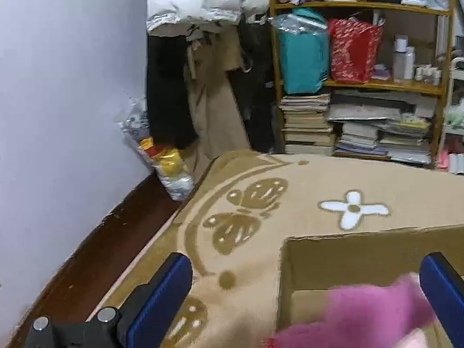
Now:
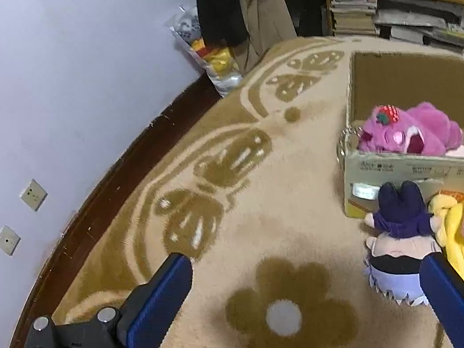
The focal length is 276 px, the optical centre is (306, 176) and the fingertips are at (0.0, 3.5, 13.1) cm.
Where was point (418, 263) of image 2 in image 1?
out of view
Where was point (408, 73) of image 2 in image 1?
[350, 253]
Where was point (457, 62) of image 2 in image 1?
[408, 235]
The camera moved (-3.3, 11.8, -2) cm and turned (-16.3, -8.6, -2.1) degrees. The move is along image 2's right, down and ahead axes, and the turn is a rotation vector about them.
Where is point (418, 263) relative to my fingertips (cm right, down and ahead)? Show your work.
In image 1: out of view, so can't triangulate
Depth ≈ 19.9 cm
Right of the camera ≈ 9.0 cm
Down from the camera ≈ 6.9 cm
From the fingertips = (right, down, depth) - fingertips = (9.0, 6.9, 19.9) - (0.0, 3.5, 13.1) = (9.0, 3.4, 6.8) cm
Would the fingertips close on that exact spot? no
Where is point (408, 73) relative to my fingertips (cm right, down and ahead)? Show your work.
In image 1: (350, 253)
Lens distortion: too large to triangulate
Depth ≈ 28.2 cm
Right of the camera ≈ 11.6 cm
Down from the camera ≈ -11.7 cm
From the fingertips = (right, down, depth) - fingertips = (11.6, -11.7, 28.2) - (0.0, 3.5, 13.1) = (11.6, -15.2, 15.1) cm
Would the fingertips close on that exact spot? no
